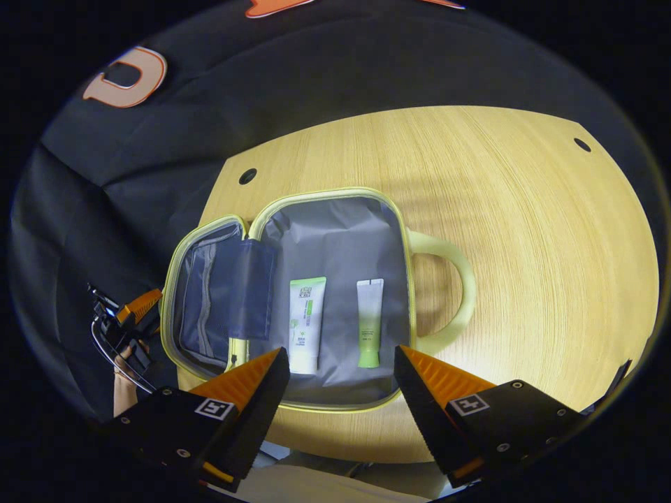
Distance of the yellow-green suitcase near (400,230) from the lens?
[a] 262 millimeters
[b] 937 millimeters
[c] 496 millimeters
a
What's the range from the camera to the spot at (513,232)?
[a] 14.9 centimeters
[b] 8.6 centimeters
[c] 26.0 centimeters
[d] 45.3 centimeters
c
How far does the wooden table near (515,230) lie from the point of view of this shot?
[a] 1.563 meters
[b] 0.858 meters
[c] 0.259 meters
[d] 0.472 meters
c
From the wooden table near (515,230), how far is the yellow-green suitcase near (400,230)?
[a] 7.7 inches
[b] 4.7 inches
a
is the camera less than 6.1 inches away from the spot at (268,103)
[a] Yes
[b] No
b
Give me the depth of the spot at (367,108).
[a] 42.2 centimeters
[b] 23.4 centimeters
a
